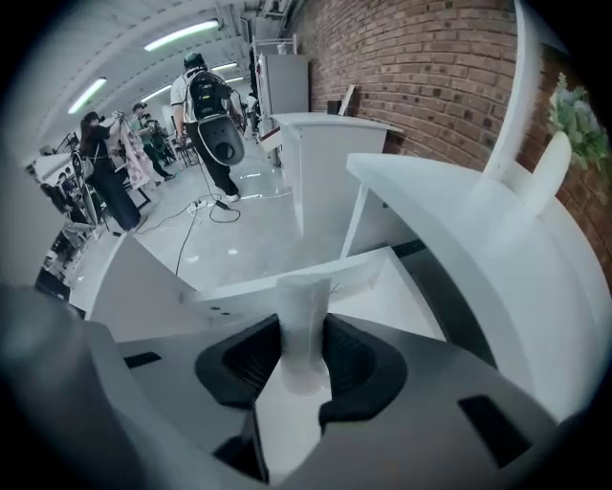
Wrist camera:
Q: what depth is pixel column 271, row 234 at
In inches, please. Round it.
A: About 43 inches
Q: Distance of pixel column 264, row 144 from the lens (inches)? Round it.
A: About 46 inches
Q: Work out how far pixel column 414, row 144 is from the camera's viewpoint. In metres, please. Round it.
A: About 0.54 metres
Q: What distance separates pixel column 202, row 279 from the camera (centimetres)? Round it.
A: About 83 centimetres
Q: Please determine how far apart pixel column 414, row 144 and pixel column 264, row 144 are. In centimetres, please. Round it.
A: About 119 centimetres
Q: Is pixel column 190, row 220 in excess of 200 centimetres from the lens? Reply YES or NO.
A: NO
